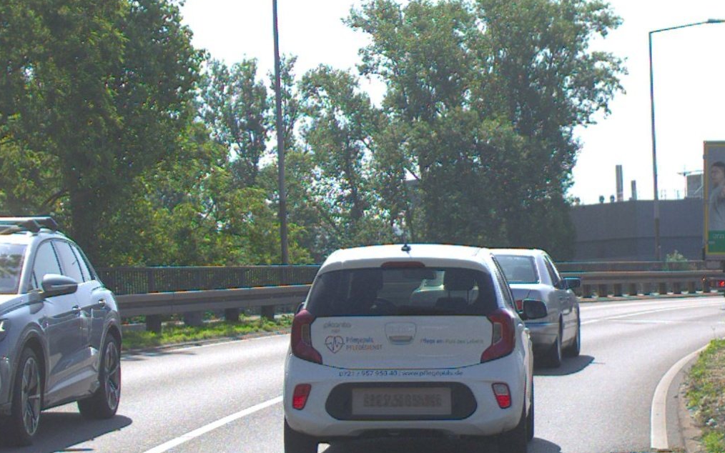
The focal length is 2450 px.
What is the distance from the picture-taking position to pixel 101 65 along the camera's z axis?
38332mm

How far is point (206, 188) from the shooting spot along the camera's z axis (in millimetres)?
53370

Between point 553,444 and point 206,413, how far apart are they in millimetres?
4001

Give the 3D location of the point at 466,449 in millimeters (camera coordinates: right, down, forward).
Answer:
(645, 1373, 15186)

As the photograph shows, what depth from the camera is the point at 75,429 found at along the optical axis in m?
19.1

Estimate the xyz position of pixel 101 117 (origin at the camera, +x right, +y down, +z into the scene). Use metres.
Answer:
(-4.11, -1.70, 38.63)

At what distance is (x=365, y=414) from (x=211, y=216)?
38.9m

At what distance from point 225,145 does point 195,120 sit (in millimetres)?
6597

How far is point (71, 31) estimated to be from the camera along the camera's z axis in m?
39.0

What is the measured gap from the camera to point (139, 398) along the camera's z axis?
21164 mm

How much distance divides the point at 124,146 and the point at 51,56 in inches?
234

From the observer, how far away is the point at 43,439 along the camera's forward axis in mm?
18437

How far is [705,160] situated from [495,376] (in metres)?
39.1

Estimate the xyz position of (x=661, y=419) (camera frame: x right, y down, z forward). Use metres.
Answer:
(2.46, 1.58, 20.19)

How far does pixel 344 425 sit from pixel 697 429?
192 inches

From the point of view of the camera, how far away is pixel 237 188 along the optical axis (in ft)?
173

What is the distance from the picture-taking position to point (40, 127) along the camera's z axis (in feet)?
131

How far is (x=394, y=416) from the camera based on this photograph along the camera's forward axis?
14978 millimetres
